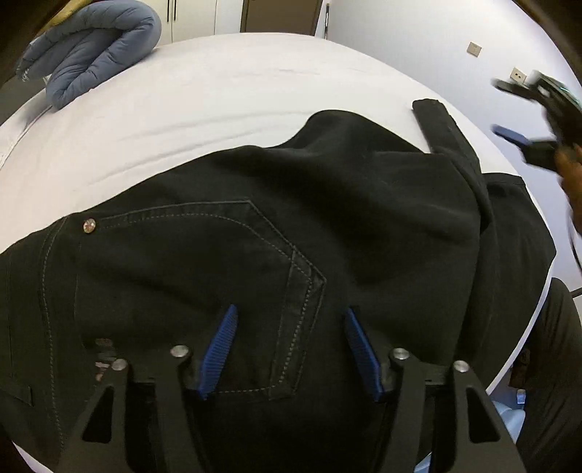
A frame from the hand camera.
The range from the camera to the white bed at (x=236, y=95) is 29.0 centimetres.
The point at (x=190, y=86) sits 30.7 centimetres from the camera.
Judging by eye, the point at (x=171, y=80) is 33.0 centimetres from the camera.
The z-distance from the camera to the point at (x=316, y=83) is 34.8 centimetres.
